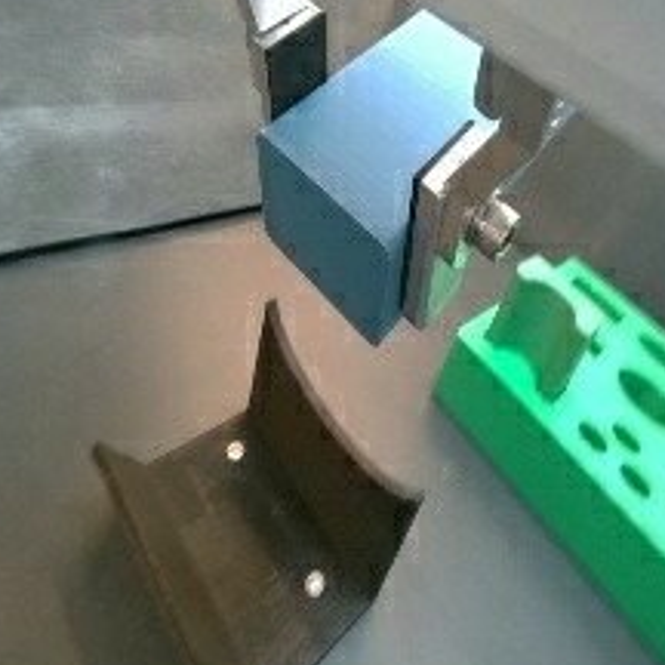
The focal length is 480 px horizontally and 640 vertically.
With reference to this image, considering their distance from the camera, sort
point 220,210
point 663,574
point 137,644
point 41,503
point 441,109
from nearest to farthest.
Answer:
point 441,109 < point 137,644 < point 41,503 < point 663,574 < point 220,210

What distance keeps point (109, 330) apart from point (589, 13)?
0.330 metres

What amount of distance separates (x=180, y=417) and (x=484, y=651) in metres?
0.208

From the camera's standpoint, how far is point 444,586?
0.289 m

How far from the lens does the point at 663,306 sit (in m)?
0.506

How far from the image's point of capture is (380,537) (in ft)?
0.811

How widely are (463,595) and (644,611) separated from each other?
12.0cm

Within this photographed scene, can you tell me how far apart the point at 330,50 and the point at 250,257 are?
251 mm

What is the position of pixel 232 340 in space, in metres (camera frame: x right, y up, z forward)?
(-0.075, -0.004, 0.361)

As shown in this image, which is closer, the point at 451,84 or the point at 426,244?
the point at 426,244

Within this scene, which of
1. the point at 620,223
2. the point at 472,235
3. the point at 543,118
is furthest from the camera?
the point at 620,223

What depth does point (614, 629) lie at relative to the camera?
30.5cm

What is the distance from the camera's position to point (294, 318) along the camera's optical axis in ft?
1.306

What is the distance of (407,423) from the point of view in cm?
36.3

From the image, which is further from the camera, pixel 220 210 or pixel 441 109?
pixel 220 210

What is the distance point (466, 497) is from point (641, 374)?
193mm

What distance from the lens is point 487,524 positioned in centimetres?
32.6

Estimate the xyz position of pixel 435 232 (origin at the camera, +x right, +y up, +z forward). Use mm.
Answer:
(25, 19, 118)

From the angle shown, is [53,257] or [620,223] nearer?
[53,257]

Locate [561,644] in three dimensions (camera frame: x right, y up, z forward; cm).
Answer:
(13.8, -14.1, 28.8)

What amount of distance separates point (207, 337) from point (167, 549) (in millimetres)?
147

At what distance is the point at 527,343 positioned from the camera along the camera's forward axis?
0.361 metres

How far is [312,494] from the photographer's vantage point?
11.11 inches
